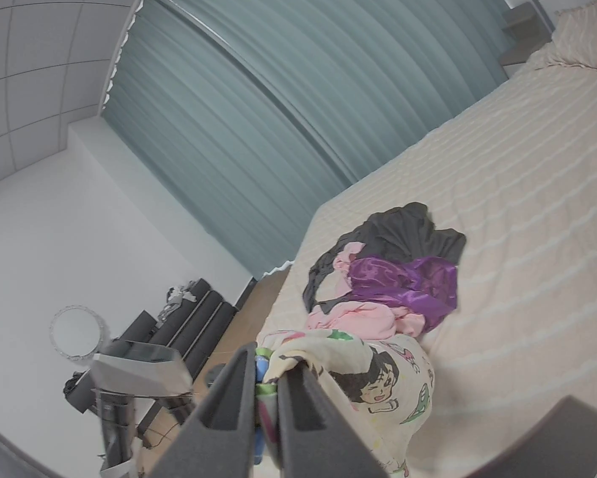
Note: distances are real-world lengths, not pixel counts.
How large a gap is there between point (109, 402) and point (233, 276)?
2.24 meters

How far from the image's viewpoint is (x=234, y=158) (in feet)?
5.80

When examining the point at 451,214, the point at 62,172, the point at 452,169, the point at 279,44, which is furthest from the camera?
the point at 62,172

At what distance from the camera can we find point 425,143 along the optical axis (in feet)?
3.36

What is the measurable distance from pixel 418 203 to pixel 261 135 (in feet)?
4.51

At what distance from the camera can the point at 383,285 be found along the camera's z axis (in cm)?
44.0

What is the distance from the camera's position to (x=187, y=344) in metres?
1.67

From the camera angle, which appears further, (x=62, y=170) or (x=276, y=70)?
(x=62, y=170)

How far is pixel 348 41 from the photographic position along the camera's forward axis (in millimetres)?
1079

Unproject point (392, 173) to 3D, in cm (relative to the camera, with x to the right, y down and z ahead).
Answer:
(47.8, -31.8, 104.4)

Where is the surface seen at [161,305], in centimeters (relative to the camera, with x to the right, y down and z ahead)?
(-141.4, 71.3, 195.5)

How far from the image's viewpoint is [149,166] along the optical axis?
2037mm

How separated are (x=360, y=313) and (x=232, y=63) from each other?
5.858 feet

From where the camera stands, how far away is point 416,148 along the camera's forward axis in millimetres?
1048

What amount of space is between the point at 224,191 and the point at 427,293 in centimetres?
196.0

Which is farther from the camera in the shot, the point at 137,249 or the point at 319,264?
the point at 137,249

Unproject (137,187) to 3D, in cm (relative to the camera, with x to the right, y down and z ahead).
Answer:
(-169.2, -54.9, 189.0)

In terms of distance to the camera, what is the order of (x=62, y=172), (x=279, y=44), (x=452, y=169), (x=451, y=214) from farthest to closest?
(x=62, y=172)
(x=279, y=44)
(x=452, y=169)
(x=451, y=214)

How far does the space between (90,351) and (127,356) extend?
203.0cm

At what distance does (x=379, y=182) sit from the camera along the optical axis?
3.571 ft

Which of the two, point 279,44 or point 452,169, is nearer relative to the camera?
point 452,169

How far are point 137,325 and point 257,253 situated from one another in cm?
139.9

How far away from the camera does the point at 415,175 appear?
0.86 m
